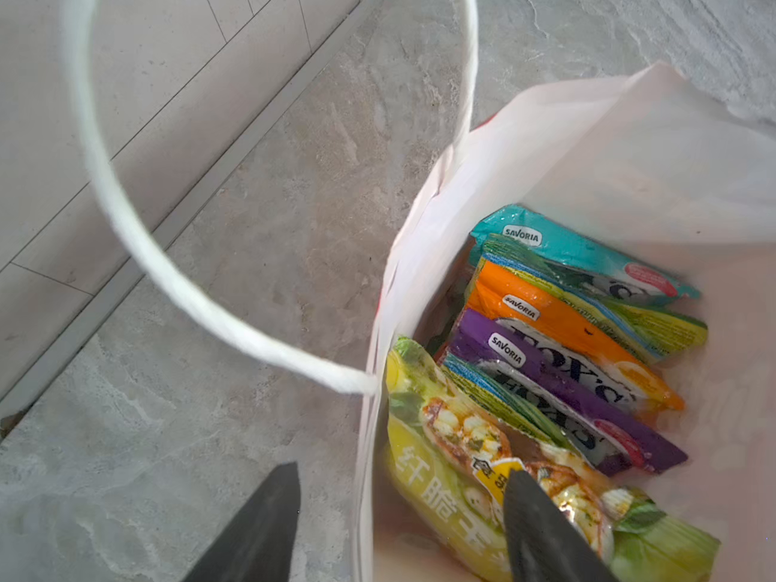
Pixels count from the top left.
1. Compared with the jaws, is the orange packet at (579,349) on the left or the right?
Right for the orange packet at (579,349).
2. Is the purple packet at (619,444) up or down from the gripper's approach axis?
The gripper should go down.
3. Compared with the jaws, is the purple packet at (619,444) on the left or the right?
Right for the purple packet at (619,444).
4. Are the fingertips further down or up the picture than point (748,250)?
In the picture, the fingertips appear further down.
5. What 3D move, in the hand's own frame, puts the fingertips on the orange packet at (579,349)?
It's 10.6 cm to the right, 7.8 cm down and 13.1 cm forward.
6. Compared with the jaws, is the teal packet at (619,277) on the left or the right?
Right for the teal packet at (619,277).
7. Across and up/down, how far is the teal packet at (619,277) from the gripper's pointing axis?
The sideways and vertical offset from the gripper's axis to the teal packet at (619,277) is 14.1 cm to the right and 5.0 cm down.
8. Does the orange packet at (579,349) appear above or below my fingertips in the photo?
The orange packet at (579,349) appears above the fingertips in the photo.
